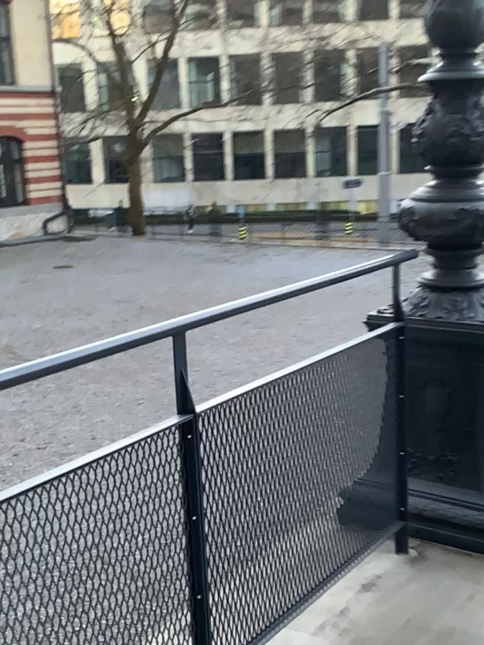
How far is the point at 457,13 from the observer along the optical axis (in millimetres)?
2946

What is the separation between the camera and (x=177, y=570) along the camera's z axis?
2088mm

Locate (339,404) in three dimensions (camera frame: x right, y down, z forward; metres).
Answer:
(0.28, 0.23, 2.66)

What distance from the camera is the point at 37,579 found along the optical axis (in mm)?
1722

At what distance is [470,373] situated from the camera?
10.1ft

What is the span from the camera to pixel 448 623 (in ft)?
8.63

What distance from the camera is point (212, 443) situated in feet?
7.10

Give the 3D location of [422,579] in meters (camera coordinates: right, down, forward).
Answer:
(0.57, 0.80, 2.89)

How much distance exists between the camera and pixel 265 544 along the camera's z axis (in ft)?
7.83

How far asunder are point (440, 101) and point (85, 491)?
71.7 inches

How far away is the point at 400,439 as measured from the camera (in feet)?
9.91

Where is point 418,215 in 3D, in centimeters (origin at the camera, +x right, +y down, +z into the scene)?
(58, -35, 303)

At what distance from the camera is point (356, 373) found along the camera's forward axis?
8.98 feet
